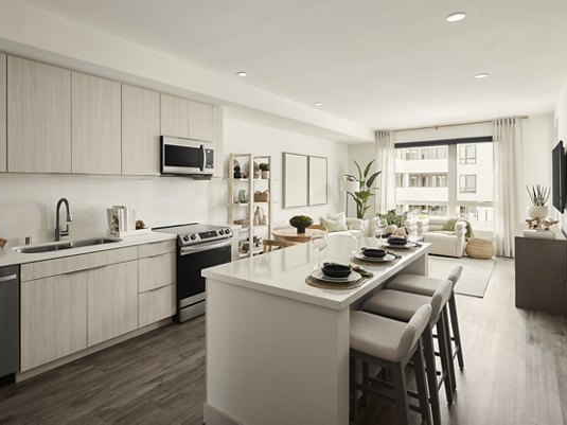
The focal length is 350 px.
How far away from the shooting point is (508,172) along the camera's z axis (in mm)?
6343

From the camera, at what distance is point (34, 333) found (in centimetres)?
249

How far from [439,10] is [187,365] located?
327cm

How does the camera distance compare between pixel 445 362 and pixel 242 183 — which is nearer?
pixel 445 362

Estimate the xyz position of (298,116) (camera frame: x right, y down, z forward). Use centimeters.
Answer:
(23, -146, 524)

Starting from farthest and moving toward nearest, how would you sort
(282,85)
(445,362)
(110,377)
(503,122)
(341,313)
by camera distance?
(503,122), (282,85), (110,377), (445,362), (341,313)

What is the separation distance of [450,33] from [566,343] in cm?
283

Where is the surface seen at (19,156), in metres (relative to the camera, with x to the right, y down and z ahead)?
(-1.98, -0.42, 2.66)

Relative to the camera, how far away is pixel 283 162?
6.18m

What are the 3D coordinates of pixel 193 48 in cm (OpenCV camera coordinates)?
(-83, -152, 322)

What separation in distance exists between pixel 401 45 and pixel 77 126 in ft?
9.62

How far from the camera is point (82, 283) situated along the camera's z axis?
2.75m

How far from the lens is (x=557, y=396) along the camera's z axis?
2.16 m

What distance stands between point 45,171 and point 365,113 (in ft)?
15.8

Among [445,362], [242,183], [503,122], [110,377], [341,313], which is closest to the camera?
[341,313]

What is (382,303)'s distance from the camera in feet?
6.93

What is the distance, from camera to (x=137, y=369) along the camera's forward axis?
2.63 metres

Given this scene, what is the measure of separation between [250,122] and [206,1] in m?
2.92

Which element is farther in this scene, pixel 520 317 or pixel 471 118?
pixel 471 118

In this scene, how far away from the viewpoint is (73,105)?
2949 mm

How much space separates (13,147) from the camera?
262 centimetres

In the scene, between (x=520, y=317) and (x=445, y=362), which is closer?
(x=445, y=362)

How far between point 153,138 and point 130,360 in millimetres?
2098
